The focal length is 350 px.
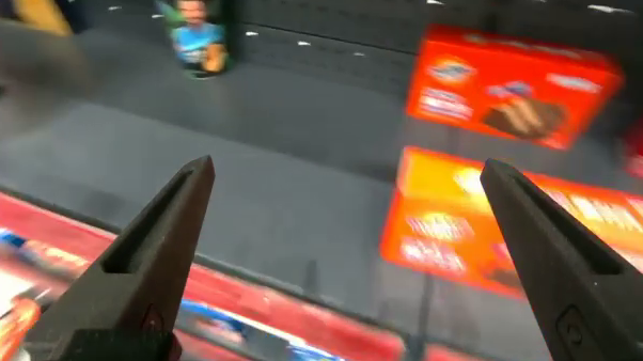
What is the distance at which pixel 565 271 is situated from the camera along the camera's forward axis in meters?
0.079

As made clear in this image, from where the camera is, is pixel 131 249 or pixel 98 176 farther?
pixel 98 176

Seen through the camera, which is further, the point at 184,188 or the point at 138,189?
the point at 138,189

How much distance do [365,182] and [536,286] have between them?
27.5 centimetres

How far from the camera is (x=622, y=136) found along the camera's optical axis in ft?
1.309

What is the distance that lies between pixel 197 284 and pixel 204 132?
0.181 meters

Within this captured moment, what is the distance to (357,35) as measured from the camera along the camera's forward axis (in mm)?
419

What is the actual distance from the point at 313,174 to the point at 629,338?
31.8 cm

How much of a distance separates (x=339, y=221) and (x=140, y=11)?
422 millimetres

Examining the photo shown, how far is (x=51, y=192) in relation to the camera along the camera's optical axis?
0.354 meters

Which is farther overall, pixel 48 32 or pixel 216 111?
pixel 48 32

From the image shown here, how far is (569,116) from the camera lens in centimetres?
36.9

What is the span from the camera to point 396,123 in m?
0.422

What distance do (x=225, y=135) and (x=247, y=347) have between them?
441 millimetres

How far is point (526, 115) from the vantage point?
0.384m

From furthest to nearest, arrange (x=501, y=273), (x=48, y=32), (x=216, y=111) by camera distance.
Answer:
(x=48, y=32)
(x=216, y=111)
(x=501, y=273)

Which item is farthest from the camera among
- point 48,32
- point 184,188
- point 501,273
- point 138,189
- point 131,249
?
point 48,32

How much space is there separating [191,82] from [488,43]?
36.5cm

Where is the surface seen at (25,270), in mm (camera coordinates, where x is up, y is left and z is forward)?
(-196, 643, 761)

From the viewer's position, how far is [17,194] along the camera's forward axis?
1.153ft

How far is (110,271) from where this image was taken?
0.257 ft

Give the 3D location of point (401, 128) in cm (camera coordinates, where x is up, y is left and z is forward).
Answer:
(6.2, -9.5, 41.5)

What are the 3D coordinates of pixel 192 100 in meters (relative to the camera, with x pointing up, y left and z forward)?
(0.102, 0.164, 0.446)
